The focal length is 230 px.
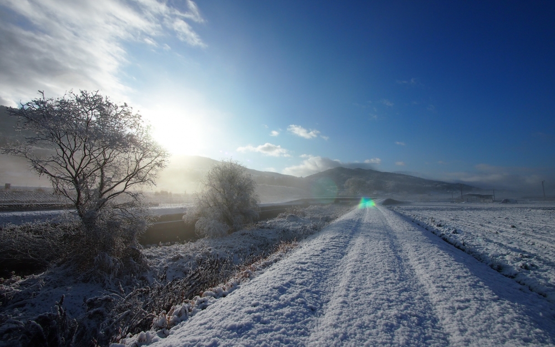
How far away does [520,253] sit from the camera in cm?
987

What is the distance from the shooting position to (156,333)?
429 centimetres

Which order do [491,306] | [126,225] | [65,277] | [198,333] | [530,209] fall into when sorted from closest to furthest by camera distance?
[198,333] → [491,306] → [65,277] → [126,225] → [530,209]

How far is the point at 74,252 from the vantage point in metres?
10.2

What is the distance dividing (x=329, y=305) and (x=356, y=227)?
45.4ft

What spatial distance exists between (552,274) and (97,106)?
19008 millimetres

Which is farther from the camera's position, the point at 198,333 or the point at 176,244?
the point at 176,244

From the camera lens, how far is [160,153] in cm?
1303

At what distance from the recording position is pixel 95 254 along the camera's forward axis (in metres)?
10.2

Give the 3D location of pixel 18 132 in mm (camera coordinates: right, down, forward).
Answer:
(-11620, -1843, 10211)

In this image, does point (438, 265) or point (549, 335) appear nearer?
point (549, 335)

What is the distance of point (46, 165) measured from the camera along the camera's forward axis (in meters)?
10.3

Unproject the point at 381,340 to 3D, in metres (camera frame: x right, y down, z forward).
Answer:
(1.78, 2.86, 3.90)

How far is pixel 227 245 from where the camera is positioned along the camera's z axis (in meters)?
17.9

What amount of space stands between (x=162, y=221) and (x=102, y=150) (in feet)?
53.5

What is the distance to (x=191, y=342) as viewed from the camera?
374 cm

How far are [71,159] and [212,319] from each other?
36.6 ft

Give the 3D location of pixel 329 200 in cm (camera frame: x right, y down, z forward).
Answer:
(1803, 926, 7906)

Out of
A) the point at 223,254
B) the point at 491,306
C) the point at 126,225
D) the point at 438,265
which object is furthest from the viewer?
the point at 223,254

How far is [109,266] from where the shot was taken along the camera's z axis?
10047 mm

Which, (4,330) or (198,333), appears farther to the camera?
(4,330)

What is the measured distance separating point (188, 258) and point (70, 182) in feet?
24.3

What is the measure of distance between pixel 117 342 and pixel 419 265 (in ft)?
29.4
